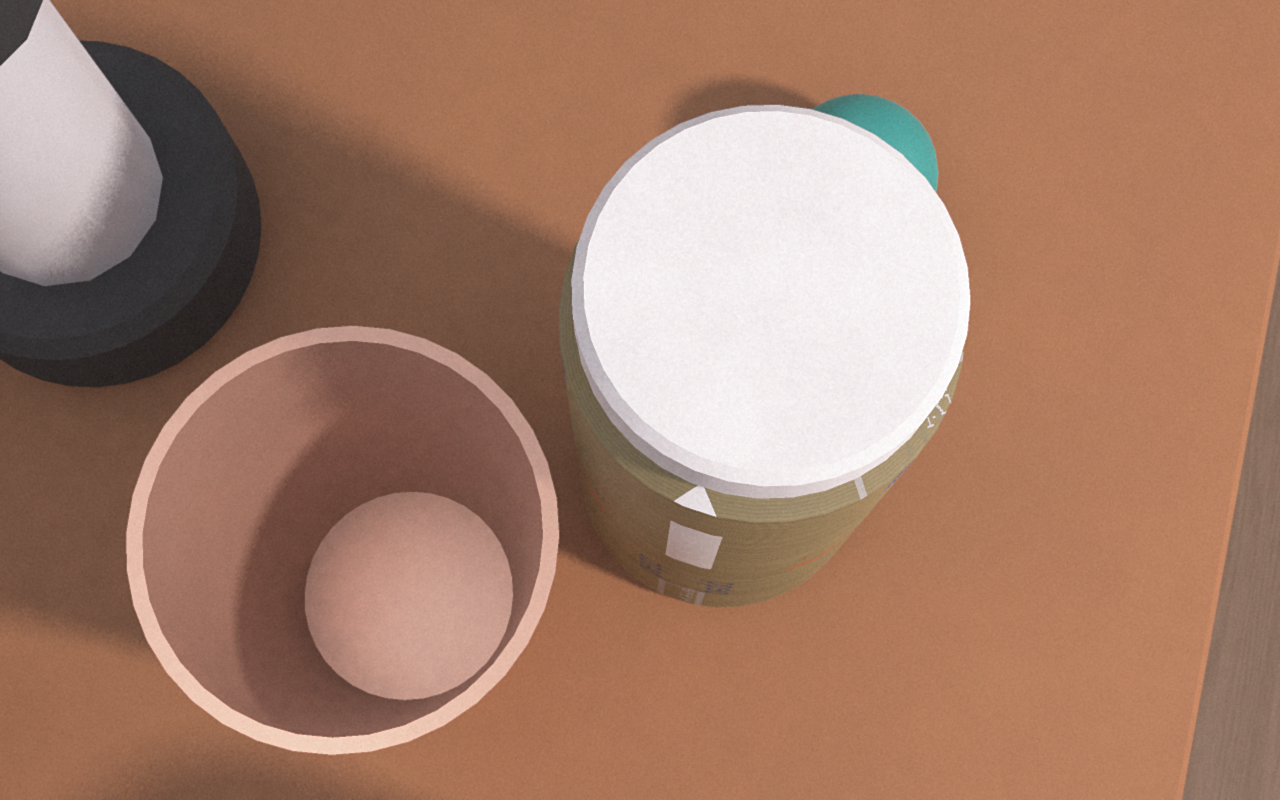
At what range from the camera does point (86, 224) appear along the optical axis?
0.364 m

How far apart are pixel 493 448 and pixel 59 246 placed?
11.0 centimetres

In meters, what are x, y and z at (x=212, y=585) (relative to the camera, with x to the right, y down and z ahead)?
(-0.089, 0.038, 0.342)

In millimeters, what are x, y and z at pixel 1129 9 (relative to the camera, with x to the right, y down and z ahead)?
(132, -105, 444)

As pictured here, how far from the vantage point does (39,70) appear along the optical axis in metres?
0.314

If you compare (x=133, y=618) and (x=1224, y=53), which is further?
(x=1224, y=53)

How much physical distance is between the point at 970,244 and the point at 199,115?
197 mm

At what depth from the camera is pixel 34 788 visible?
0.395 metres

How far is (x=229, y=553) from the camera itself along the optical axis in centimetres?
35.2

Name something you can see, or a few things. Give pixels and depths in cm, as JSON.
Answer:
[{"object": "jar", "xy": [756, 346], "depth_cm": 26.2}]

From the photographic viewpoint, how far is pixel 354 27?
1.449 ft

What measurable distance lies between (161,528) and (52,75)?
0.298 feet

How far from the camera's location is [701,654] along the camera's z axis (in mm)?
403

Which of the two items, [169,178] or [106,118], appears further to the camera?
[169,178]

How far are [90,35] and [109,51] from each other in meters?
0.044

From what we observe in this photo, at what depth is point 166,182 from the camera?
39.4 centimetres

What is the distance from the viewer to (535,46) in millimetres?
441

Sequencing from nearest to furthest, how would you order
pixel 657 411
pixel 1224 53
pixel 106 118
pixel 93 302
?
pixel 657 411, pixel 106 118, pixel 93 302, pixel 1224 53
